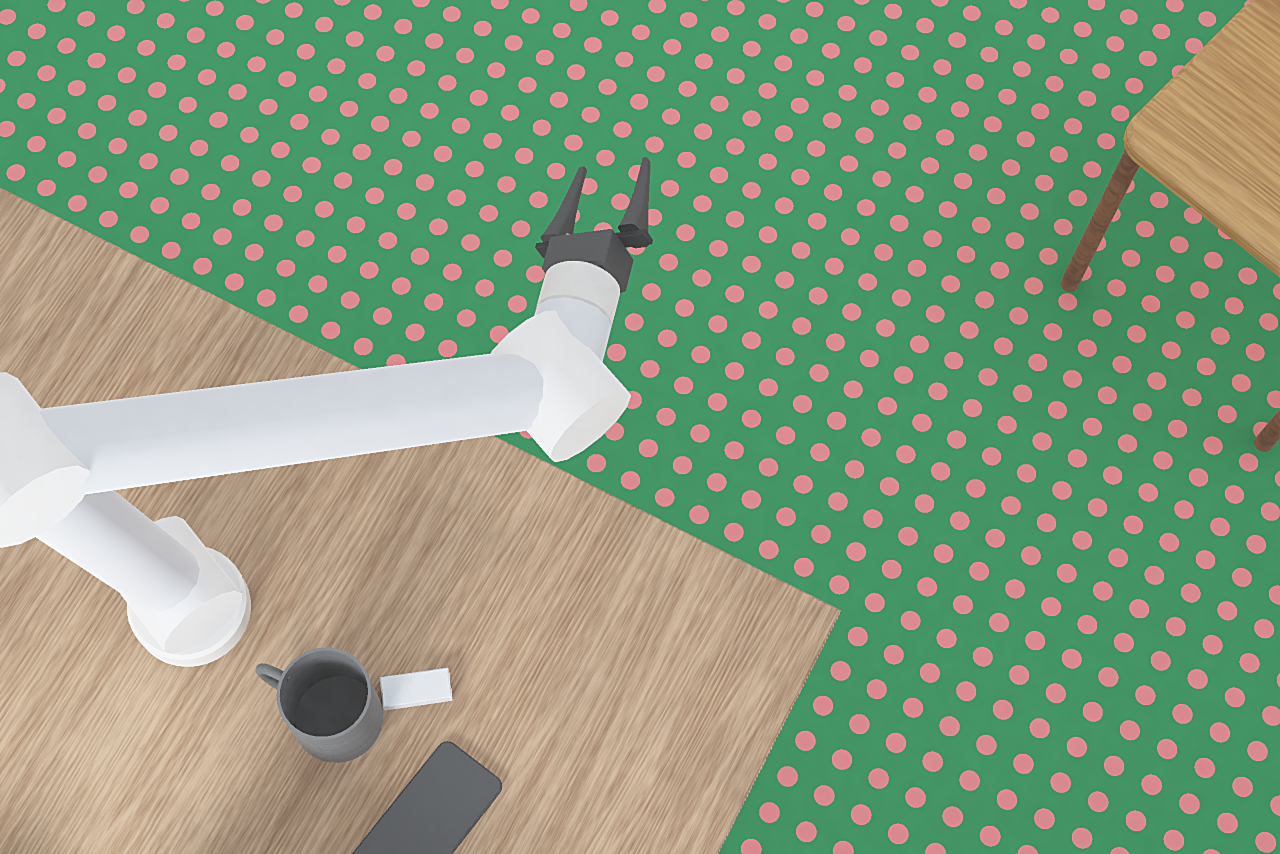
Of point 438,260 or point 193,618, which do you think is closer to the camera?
point 193,618

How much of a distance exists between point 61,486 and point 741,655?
2.484 ft

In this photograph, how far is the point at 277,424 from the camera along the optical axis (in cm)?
158.3

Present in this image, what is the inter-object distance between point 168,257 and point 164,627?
1356mm

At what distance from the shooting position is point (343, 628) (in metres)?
2.010

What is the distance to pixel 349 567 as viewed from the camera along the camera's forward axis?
2.033m

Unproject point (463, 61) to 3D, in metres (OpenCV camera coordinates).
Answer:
(-0.286, -0.592, 3.261)

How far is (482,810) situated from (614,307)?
51.7 centimetres

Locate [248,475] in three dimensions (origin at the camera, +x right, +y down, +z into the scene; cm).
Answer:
(-40.2, 5.0, 206.7)

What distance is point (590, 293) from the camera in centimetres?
175.6

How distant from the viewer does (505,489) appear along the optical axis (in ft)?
6.774

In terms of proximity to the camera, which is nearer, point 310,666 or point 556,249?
point 556,249

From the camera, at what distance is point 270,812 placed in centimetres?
194.4

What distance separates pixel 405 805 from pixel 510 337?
1.672 feet

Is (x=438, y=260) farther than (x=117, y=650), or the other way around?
(x=438, y=260)

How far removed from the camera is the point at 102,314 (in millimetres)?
2129

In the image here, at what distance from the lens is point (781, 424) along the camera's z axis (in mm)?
3043
